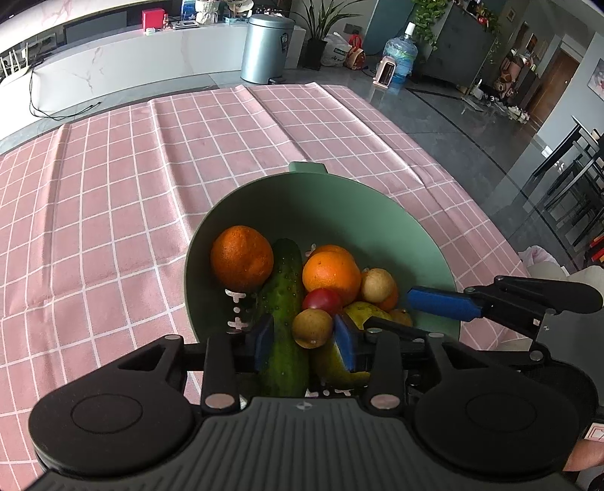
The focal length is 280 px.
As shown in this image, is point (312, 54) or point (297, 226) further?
point (312, 54)

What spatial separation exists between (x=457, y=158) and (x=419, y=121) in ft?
1.190

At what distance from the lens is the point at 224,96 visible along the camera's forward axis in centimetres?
43.1

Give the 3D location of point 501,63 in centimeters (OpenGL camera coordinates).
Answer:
(301.5, 287.3, -272.4)

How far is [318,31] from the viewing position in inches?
58.86

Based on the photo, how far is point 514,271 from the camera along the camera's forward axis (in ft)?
1.143

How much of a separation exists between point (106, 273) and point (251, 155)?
0.229m

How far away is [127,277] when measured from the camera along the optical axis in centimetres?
21.9

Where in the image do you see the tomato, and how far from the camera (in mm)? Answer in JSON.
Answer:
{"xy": [321, 300], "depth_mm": 178}

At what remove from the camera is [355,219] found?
0.254m

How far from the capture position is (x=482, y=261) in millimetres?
342

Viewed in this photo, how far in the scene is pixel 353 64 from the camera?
183.8cm

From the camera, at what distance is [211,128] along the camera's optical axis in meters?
0.368

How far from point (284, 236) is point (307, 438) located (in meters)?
0.215

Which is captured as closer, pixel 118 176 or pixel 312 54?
pixel 118 176

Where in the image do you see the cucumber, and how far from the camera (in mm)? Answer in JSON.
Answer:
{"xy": [284, 302], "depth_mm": 185}

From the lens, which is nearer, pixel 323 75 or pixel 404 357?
pixel 404 357

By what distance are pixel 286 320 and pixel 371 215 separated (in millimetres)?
127

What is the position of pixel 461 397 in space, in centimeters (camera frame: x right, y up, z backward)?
(3.9, -3.6, -5.5)
